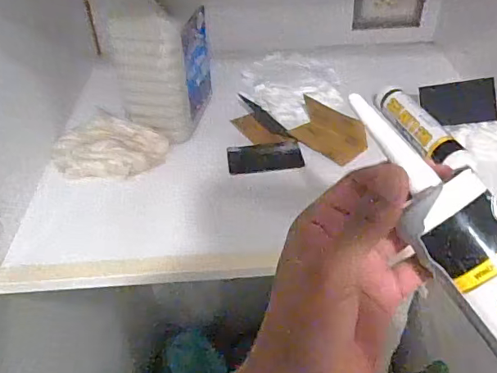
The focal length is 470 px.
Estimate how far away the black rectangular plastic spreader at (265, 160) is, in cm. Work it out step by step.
Edges: (227, 162), (302, 154)
Physical span ~ 11.8 cm
Span in pixels = sqrt((302 - 227)**2 + (162 - 154)**2) = 75 px
Depth = focal length * physical span / span in pixels = 470 * 11.8 / 75 = 73.9 cm
